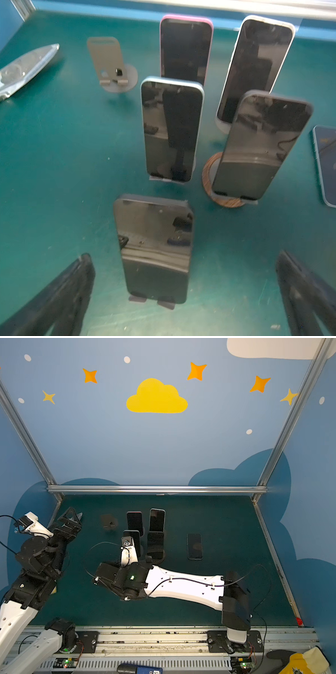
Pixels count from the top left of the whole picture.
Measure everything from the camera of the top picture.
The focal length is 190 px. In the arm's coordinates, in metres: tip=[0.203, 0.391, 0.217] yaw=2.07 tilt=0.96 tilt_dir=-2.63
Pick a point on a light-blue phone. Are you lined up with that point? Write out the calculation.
Light-blue phone: pixel (171, 128)
Going straight down, the gripper lands at: (182, 261)
Gap right in the picture ≈ -0.011 m
Gap up in the picture ≈ 0.135 m
Picture right, in the arm's axes = (cos(yaw), sin(yaw)) = (cos(2.07), sin(2.07)) = (-0.479, 0.878)
Picture up, in the arm's axes = (-sin(yaw), cos(yaw)) = (-0.878, -0.479)
Move = gap right × picture right + gap up × picture up = -0.011 × (-0.479, 0.878) + 0.135 × (-0.878, -0.479) = (-0.113, -0.074) m
Target = tip + move = (0.203, 0.391) + (-0.113, -0.074) = (0.090, 0.317) m
Distance to move = √((-0.113)² + (-0.074)²) = 0.135 m
Lined up (within 0.02 m)? 0.135 ≥ 0.02, so no
